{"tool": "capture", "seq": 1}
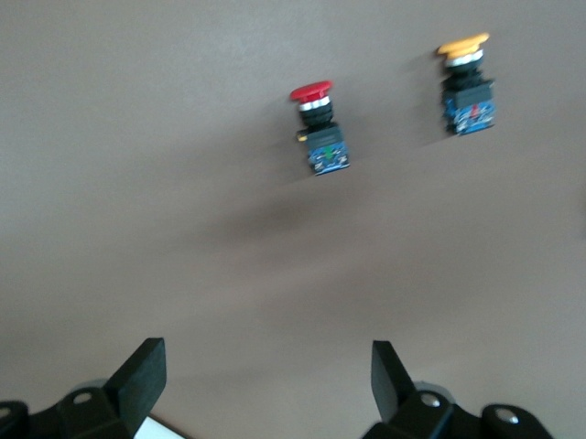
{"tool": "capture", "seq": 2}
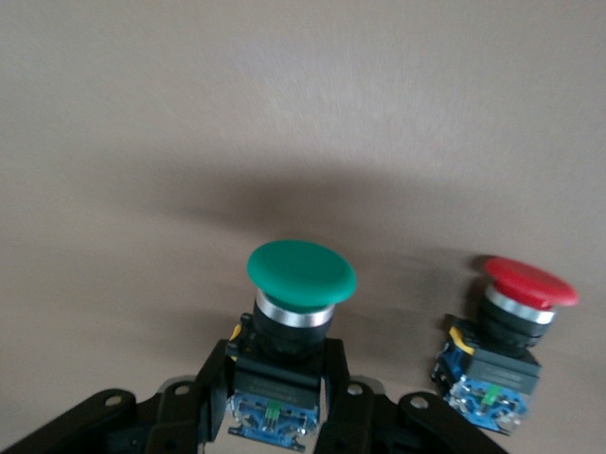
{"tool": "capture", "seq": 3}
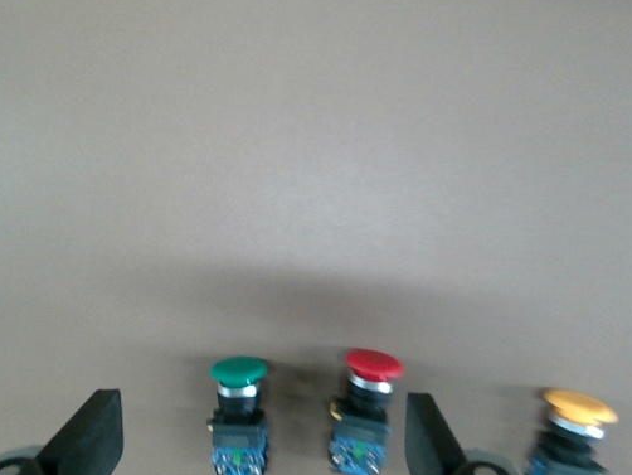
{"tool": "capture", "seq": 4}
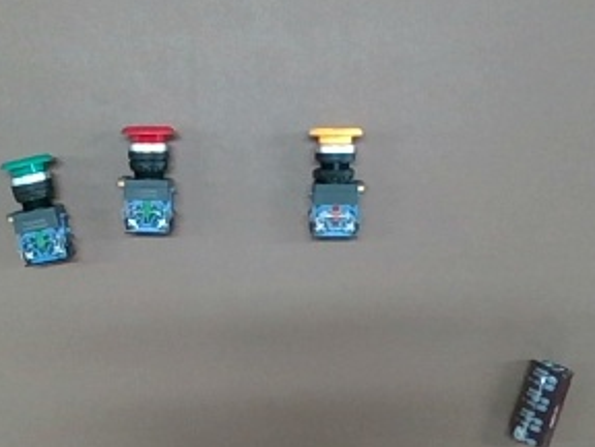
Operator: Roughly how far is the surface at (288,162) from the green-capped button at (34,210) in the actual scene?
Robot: Roughly 193 millimetres
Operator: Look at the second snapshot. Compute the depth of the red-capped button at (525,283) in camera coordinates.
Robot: Roughly 161 millimetres
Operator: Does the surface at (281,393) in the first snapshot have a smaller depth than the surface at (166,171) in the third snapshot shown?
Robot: No
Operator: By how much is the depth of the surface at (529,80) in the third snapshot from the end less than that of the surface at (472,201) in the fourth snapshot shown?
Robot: 446 millimetres
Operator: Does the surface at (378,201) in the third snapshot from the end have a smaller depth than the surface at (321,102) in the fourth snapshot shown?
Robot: Yes
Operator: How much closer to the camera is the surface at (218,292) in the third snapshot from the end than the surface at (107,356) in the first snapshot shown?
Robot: 220 millimetres
